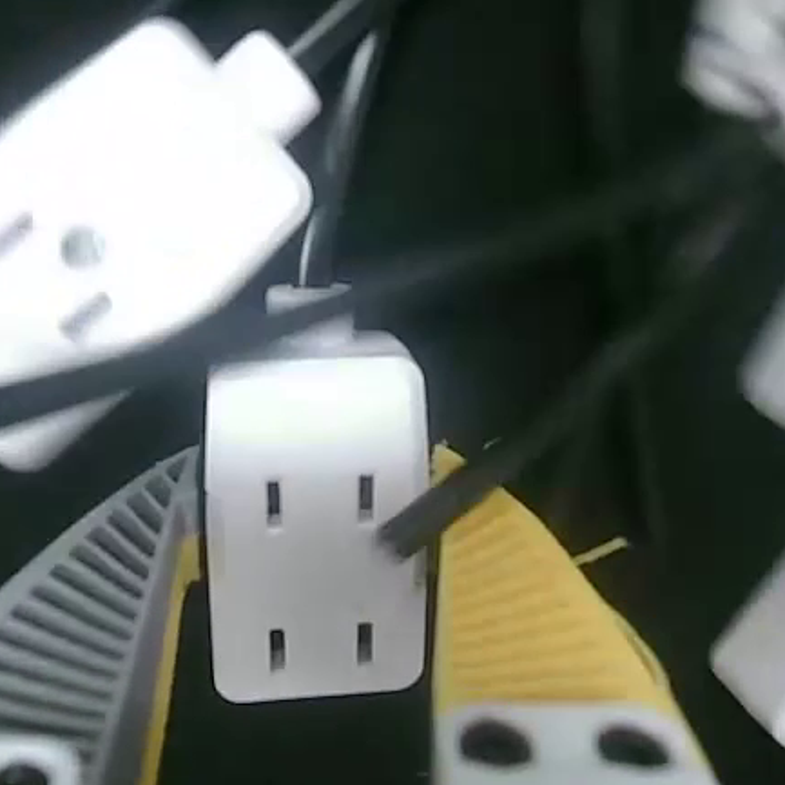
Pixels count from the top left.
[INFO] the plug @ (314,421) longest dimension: 6 centimetres.
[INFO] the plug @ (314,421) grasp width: 3 centimetres.
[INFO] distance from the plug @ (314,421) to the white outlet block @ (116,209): 4 centimetres.
